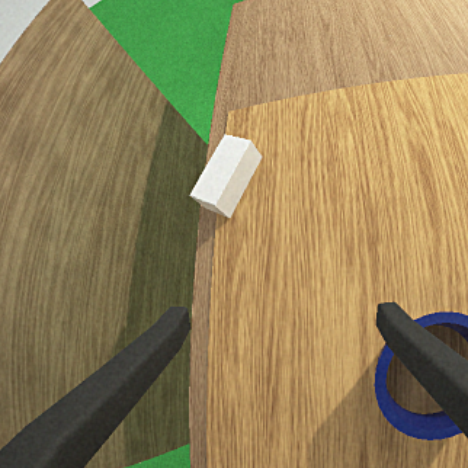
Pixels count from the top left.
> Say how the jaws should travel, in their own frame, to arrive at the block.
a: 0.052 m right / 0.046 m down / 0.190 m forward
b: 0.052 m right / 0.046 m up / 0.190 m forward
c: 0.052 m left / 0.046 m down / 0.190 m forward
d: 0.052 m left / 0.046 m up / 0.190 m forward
d: 0.052 m left / 0.046 m up / 0.190 m forward
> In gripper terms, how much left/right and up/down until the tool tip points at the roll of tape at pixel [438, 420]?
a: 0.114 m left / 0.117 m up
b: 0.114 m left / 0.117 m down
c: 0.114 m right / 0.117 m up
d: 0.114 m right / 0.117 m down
d: 0.114 m right / 0.117 m down
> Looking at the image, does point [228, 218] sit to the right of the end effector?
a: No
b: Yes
a: No
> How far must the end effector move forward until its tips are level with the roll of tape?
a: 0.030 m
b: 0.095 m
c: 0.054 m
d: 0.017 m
a: 0.030 m
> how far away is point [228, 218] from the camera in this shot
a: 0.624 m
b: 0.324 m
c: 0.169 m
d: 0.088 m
b: 0.324 m
